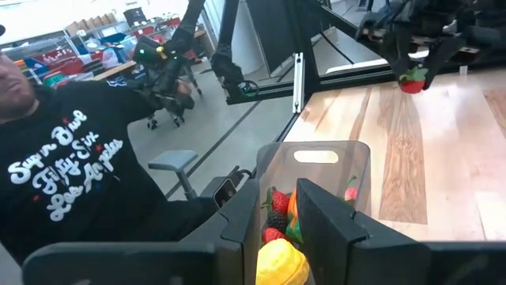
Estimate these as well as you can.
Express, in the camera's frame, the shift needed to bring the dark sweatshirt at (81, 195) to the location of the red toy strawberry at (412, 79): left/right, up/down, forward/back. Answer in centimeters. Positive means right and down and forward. (69.6, -23.1, -32.2)
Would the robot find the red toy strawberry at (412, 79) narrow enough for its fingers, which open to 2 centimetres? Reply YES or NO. NO
